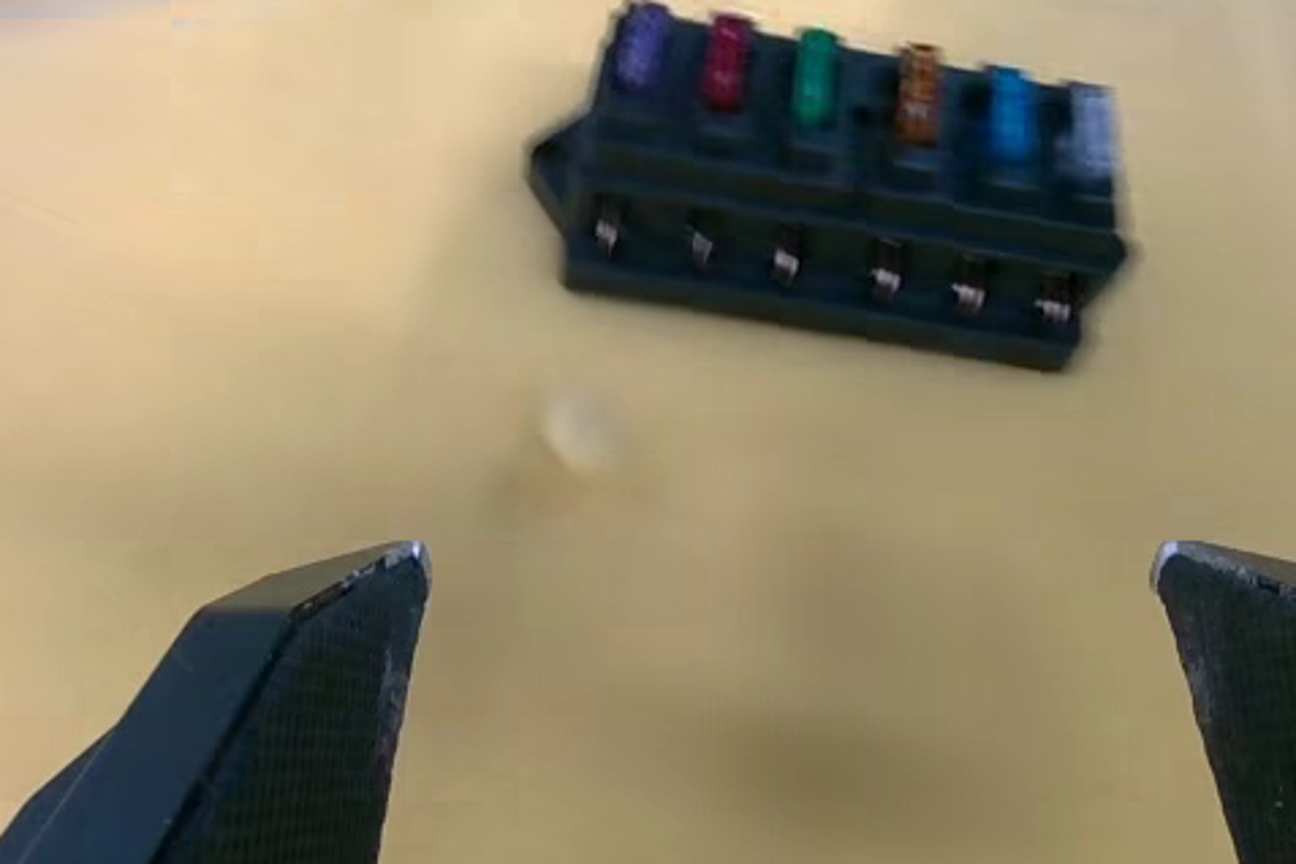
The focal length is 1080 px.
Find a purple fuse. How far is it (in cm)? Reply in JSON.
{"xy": [642, 47], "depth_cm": 17.9}
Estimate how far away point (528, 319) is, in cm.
18.1
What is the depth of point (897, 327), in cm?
18.5
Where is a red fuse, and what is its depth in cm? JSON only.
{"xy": [732, 33], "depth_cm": 18.1}
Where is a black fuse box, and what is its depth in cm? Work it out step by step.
Location: (737, 172)
Opposite edges: (549, 133), (1117, 230)
Size in pixels = √((1117 - 549)² + (230 - 133)²) = 576 px
True size ≈ 10.0 cm
Distance = focal length × true size / size in pixels = 1080 × 10.0 / 576 = 18.8 cm
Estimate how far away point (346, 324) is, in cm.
17.3
